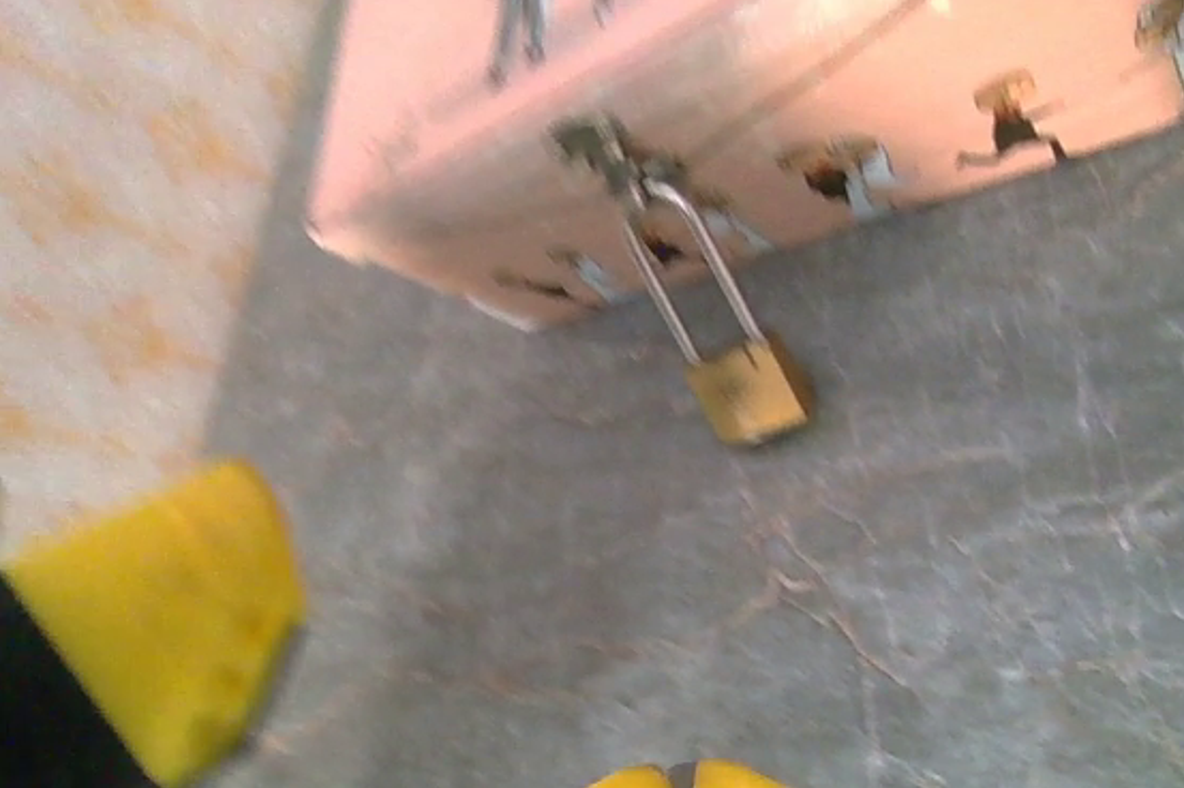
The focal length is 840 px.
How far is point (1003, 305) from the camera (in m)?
0.20
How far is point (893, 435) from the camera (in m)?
0.22
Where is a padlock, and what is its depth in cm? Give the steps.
Position in the image: (756, 395)
Edges: (641, 178), (777, 436)
Span in the image = √((777 - 641)² + (436 - 178)²) = 292 px
Actual span ≈ 7.5 cm
Distance from the camera = focal length × actual span / span in the image = 840 × 7.5 / 292 = 21.6 cm
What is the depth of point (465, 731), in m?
0.30
